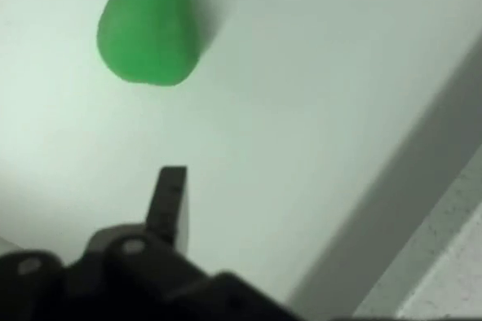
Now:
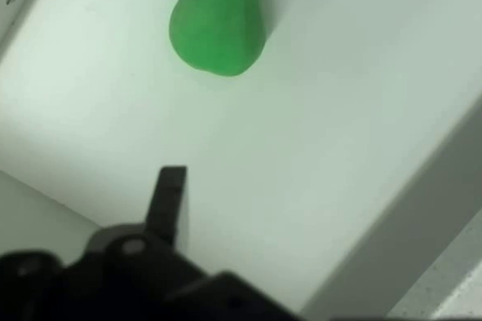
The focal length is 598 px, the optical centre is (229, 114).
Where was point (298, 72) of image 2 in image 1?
[239, 79]
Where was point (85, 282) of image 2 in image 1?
on the gripper
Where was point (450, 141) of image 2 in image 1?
[407, 146]
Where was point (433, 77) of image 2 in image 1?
[384, 78]
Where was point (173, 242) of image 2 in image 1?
on the gripper
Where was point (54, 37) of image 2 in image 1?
out of view
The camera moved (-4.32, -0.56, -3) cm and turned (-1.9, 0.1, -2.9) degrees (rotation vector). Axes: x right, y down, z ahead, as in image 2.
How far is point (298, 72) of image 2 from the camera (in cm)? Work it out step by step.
Same point in image 1: (239, 79)
Lens distortion: small
Corrected for the turn = (239, 79) rotated by (1.9, -0.1, 2.9) degrees = (240, 60)
Parallax in x = 240 - 298 = -58 px
Pixels from centre = 240 - 229 = 11 px
Depth = (focal length · move right - pixels from centre · move ahead) / parallax = (598 · (-4.32) - 11 · (-3)) / (-58) = (-2583.36 - (-33)) / (-58) = -2550.36 / (-58) = 44.0 cm
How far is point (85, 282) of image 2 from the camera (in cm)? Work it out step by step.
Same point in image 1: it moves with the camera, so can't triangulate
Depth ≈ 11.3 cm
